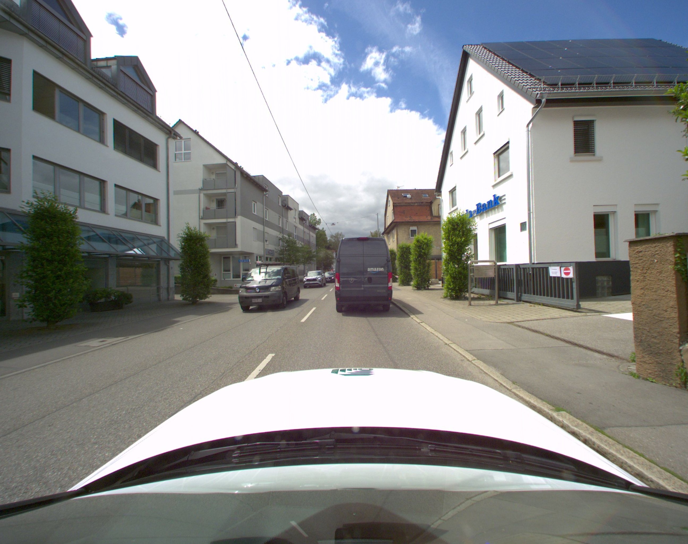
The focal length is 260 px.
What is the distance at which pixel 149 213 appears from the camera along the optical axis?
50.0 ft

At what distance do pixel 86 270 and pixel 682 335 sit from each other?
517 inches

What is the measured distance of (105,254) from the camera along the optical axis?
11320 millimetres

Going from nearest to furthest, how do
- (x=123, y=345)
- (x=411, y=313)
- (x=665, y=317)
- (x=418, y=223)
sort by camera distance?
(x=665, y=317) → (x=123, y=345) → (x=411, y=313) → (x=418, y=223)

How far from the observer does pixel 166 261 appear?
1566 cm

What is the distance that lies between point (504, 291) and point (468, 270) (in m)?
1.70

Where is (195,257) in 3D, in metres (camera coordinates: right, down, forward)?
(-7.87, -0.67, 13.18)

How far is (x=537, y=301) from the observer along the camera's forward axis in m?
8.74

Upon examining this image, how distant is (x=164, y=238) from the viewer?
51.2 ft

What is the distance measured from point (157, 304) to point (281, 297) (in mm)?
7996

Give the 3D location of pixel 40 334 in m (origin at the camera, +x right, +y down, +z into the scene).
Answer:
(-8.13, 1.67, 6.80)

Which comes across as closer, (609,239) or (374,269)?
(374,269)

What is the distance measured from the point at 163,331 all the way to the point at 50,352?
7.46 feet

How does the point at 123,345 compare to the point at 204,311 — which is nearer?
the point at 123,345

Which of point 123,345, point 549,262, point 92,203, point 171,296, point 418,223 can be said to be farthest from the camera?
point 418,223

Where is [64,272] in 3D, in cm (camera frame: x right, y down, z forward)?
(-831, 6, 752)

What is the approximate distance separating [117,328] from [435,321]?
9.43m

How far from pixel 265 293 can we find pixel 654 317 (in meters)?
10.4

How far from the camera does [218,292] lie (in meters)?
20.1

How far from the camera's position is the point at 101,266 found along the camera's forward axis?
14655 millimetres

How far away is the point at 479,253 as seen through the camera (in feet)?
43.7

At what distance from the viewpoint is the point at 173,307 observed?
1246cm

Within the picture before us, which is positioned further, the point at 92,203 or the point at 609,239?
the point at 92,203
